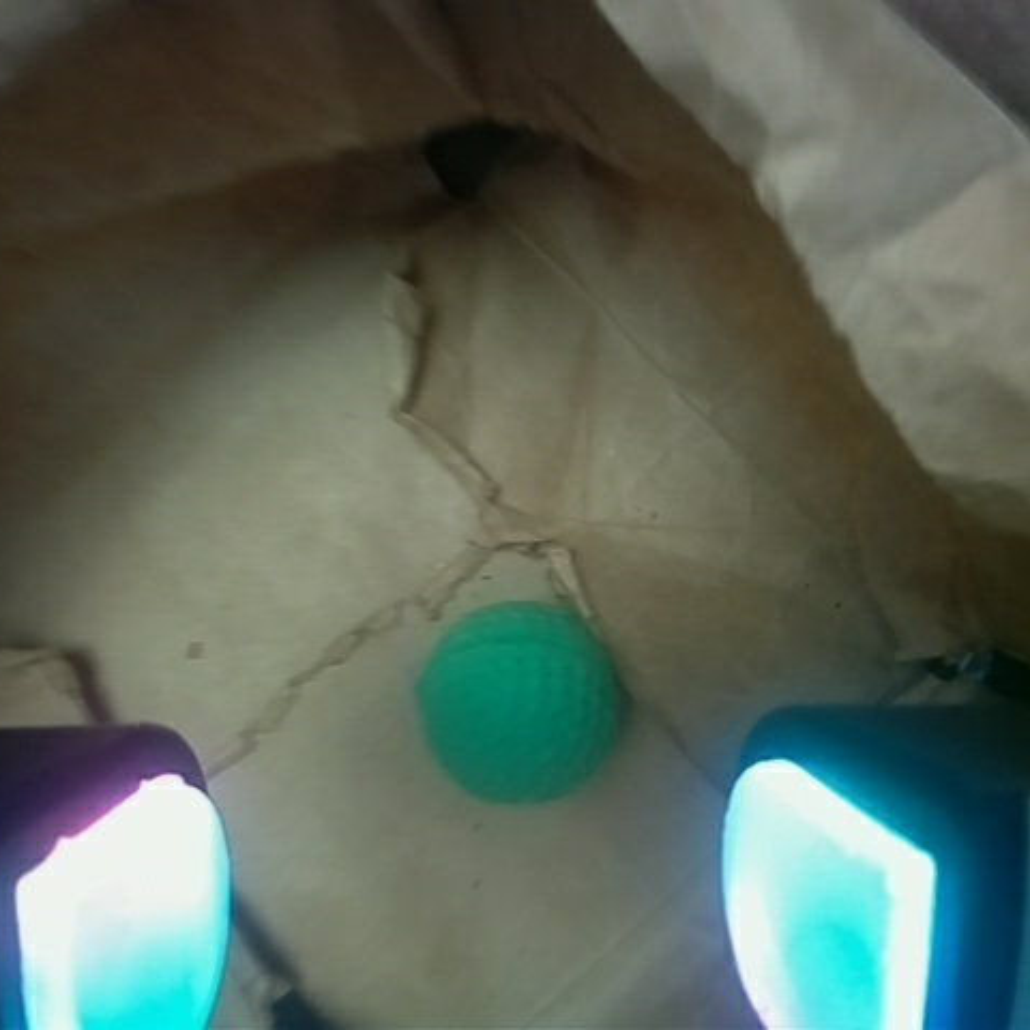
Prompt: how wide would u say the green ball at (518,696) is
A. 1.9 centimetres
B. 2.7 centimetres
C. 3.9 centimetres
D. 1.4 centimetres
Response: C

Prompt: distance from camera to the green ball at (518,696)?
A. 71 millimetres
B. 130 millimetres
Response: B

